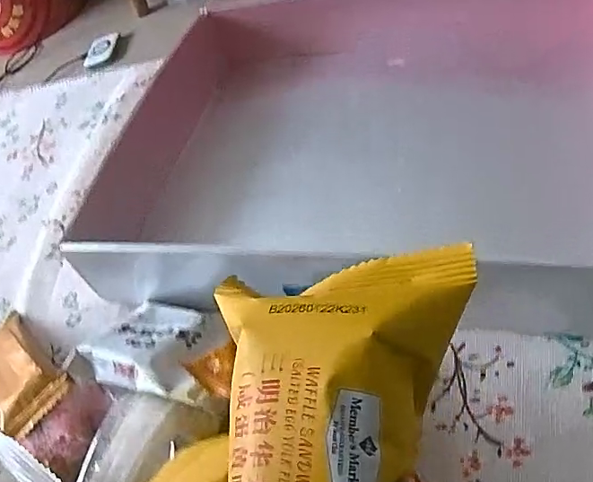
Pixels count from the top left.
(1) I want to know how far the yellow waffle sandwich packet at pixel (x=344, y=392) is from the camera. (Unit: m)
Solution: 0.117 meters or so.
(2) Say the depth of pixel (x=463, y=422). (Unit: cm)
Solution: It's roughly 23.4 centimeters from the lens.
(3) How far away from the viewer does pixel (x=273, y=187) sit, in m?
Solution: 0.347 meters, roughly.
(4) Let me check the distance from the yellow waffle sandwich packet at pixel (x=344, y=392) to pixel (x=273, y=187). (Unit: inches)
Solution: Close to 9.4 inches.
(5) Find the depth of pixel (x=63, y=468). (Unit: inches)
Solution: The depth is 10.0 inches.
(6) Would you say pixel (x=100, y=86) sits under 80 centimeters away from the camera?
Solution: Yes
